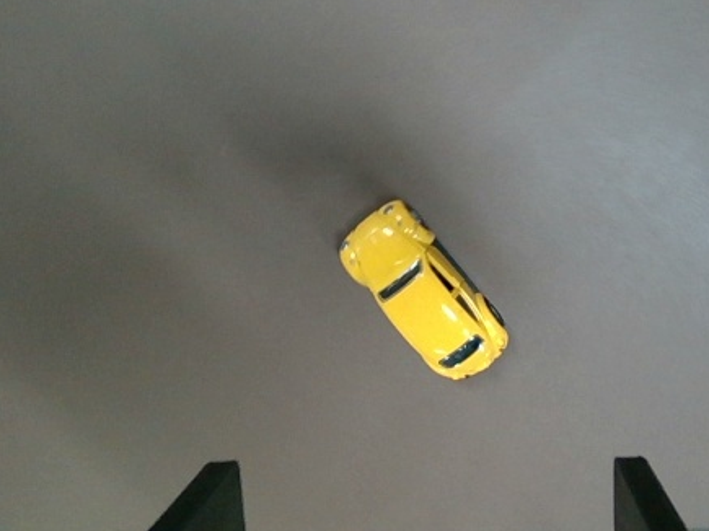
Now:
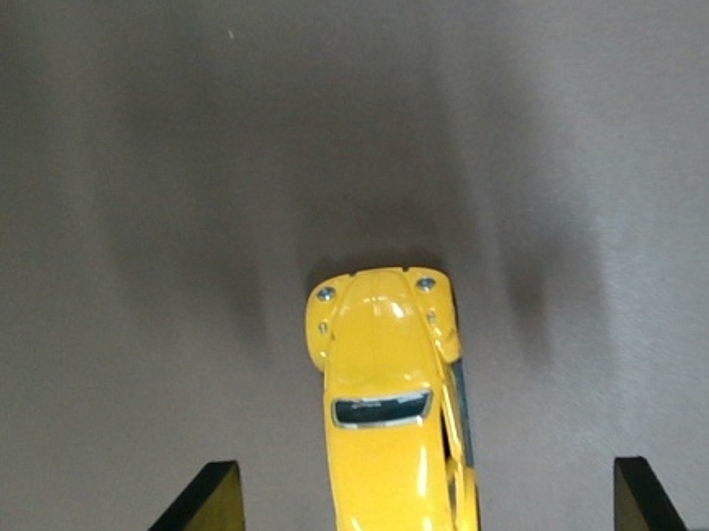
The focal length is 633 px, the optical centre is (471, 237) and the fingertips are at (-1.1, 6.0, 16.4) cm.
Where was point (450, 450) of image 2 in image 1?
[451, 284]
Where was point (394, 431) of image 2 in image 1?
[411, 287]
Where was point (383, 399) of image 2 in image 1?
[399, 277]
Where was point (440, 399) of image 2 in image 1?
[428, 259]
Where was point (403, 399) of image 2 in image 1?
[408, 271]
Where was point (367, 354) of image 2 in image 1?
[380, 260]
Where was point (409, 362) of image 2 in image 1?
[402, 252]
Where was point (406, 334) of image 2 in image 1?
[394, 241]
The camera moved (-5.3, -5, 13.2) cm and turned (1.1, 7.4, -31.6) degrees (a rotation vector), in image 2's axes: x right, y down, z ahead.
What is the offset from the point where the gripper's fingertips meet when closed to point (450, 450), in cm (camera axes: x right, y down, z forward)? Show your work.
In image 1: (451, 284)
Lens distortion: small
Corrected for the turn = (451, 284) rotated by (-1.1, -7.4, 31.6) degrees = (347, 256)
Disparity in y = 256 − 450 = -194 px
Pixels from centre = 256 − 237 = 19 px
Depth = (focal length × move down − pixels from centre × move ahead) ÷ disparity = (633 × (-5) − 19 × 13.2) ÷ (-194) = (-3165 − 250.8) ÷ (-194) = -3415.8 ÷ (-194) = 17.6 cm
Right of the camera = (x − centre x) × depth ÷ focal length = (450 − 471) × 17.6 ÷ 633 = -0.6 cm
Down from the camera = (y − centre y) × depth ÷ focal length = (450 − 237) × 17.6 ÷ 633 = 5.9 cm
Offset = (right, down, depth) − fingertips = (-0.6, 5.9, 17.6) − (-1.1, 6.0, 16.4) = (0.5, -0.1, 1.2) cm
Would closing now pinch that exact spot? maybe
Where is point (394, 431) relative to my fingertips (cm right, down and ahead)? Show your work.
In image 1: (411, 287)
Lens distortion: small
Corrected for the turn = (411, 287) rotated by (-1.1, -7.4, 31.6) degrees = (310, 238)
Disparity in y = 238 − 431 = -193 px
Pixels from centre = 238 − 237 = 1 px
Depth = (focal length × move down − pixels from centre × move ahead) ÷ disparity = (633 × (-5) − 1 × 13.2) ÷ (-193) = (-3165 − 13.2) ÷ (-193) = -3178.2 ÷ (-193) = 16.5 cm
Right of the camera = (x − centre x) × depth ÷ focal length = (394 − 471) × 16.5 ÷ 633 = -2.0 cm
Down from the camera = (y − centre y) × depth ÷ focal length = (431 − 237) × 16.5 ÷ 633 = 5.1 cm
Offset = (right, down, depth) − fingertips = (-2.0, 5.1, 16.5) − (-1.1, 6.0, 16.4) = (-0.9, -0.9, 0.1) cm
Would closing now pinch that exact spot? yes
